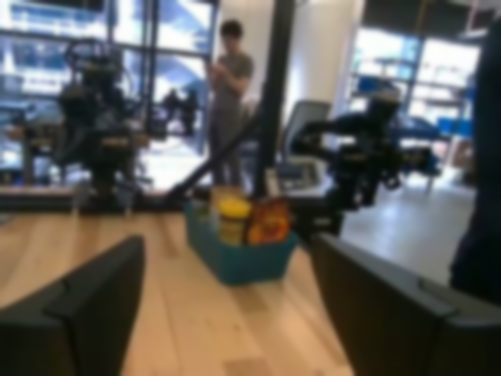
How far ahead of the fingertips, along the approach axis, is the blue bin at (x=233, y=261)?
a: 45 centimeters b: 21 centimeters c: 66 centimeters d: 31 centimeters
d
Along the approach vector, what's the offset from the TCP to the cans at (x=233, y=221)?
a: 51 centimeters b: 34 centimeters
b
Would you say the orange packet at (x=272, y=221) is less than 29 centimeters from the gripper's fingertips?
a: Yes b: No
b
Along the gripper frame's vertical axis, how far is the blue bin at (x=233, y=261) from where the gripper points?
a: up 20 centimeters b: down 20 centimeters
b
